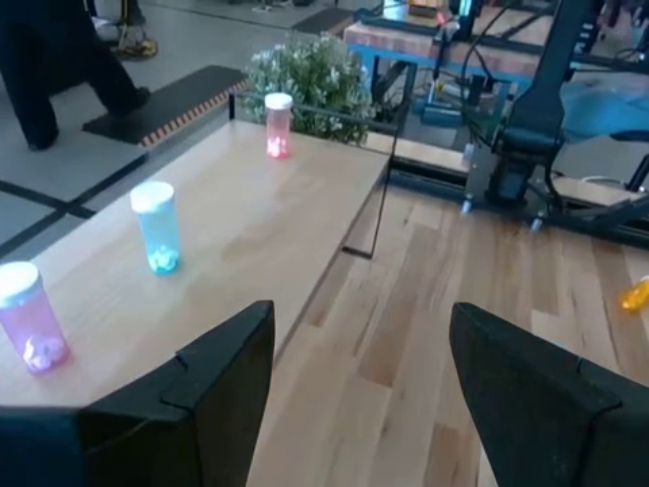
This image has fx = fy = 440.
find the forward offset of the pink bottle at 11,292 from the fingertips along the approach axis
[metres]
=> 0.091 m
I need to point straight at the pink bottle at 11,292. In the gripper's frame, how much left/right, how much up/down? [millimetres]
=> 164 mm to the left, 37 mm down
